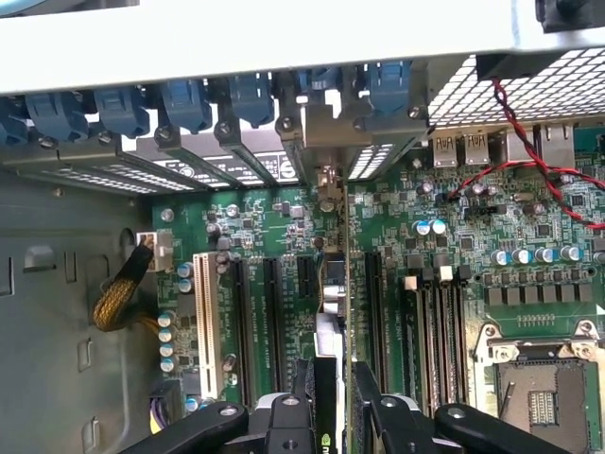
[request] Point to the green motherboard. Not visible? Then just say missing.
[reply] (454, 313)
[request] Depth estimate for the open processor socket, please. No need to be exact. Not visible? Then just say missing.
[reply] 219 mm
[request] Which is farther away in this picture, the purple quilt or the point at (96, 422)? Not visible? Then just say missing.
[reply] missing
